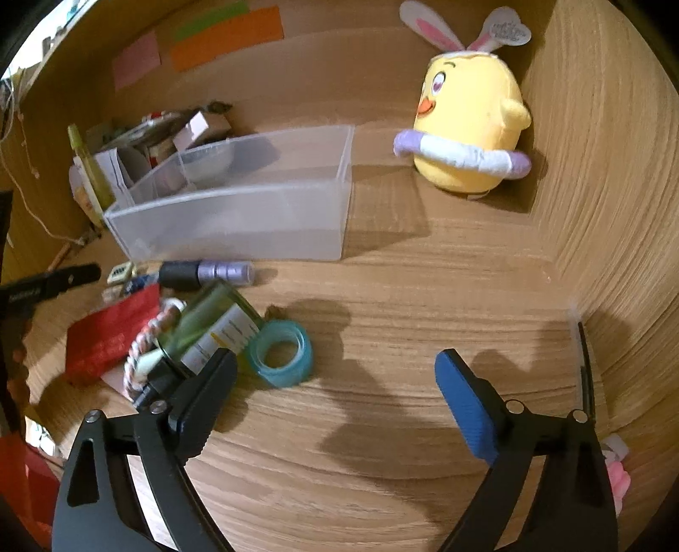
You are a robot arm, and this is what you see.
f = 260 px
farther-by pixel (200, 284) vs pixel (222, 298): 71 mm.
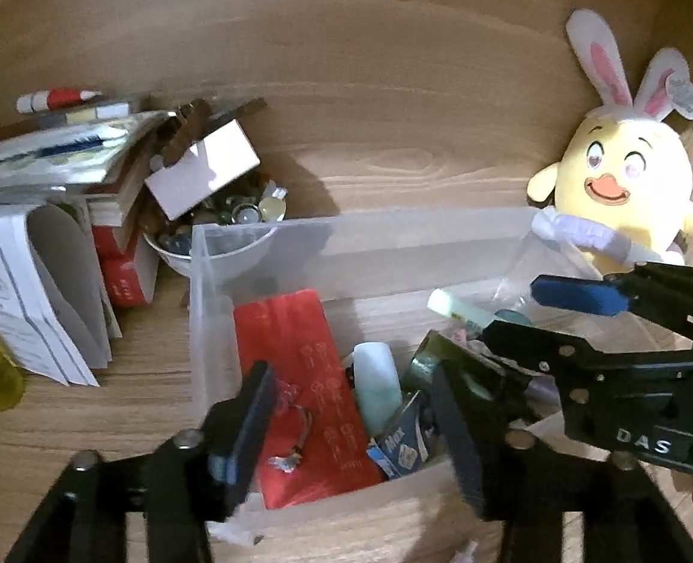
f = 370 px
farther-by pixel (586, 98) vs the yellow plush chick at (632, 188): 62 mm.
